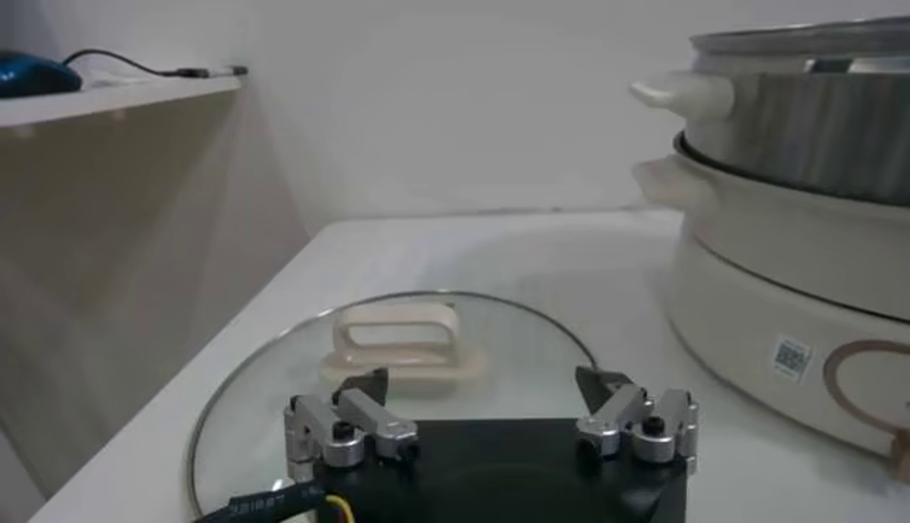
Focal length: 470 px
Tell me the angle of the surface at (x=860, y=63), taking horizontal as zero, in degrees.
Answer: 87
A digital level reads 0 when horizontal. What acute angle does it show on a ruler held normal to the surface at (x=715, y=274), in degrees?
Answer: 2
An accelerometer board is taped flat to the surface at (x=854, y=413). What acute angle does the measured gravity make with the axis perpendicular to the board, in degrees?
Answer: 89
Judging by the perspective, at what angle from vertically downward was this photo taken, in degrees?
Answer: 64
